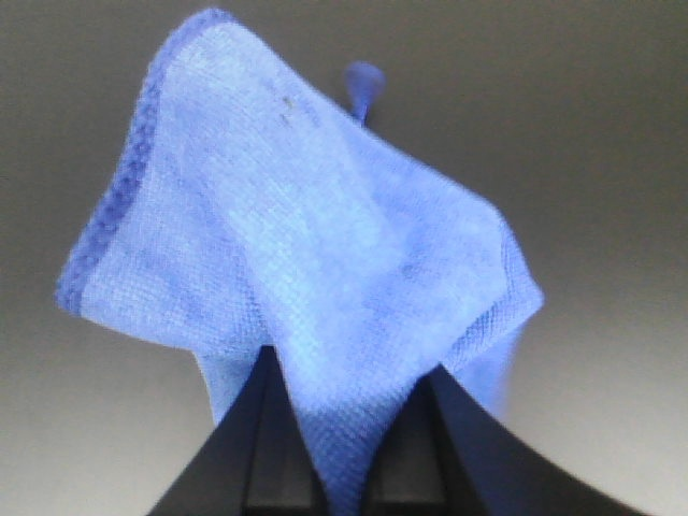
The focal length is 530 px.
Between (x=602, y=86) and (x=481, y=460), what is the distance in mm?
224

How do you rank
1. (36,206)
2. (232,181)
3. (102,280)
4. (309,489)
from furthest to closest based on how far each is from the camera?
(36,206)
(102,280)
(232,181)
(309,489)

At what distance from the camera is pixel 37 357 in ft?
0.69

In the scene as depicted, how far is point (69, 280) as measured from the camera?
0.14 metres

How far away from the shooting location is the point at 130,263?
0.386 ft

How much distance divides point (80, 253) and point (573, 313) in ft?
0.60

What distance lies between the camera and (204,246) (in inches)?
4.19

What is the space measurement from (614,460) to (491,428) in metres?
0.16

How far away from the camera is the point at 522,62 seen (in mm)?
247

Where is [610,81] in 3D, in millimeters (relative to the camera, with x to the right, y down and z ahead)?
(122, -73, 245)

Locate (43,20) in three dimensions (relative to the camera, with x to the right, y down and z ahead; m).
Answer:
(-0.139, -0.102, 0.249)

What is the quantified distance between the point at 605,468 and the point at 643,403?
0.097 ft

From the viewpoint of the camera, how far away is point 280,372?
0.320ft

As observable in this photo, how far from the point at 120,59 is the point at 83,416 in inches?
6.10

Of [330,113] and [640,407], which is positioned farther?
[640,407]

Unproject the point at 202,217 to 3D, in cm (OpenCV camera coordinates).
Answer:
(-2.8, -0.4, 10.6)

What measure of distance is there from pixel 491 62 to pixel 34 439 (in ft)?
0.81

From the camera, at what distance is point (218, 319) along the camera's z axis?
4.18 inches

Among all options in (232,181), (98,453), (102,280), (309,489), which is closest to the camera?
(309,489)

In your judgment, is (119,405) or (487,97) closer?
(119,405)

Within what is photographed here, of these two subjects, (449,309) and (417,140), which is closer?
(449,309)

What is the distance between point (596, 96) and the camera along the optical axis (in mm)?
243

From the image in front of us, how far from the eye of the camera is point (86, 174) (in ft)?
0.76
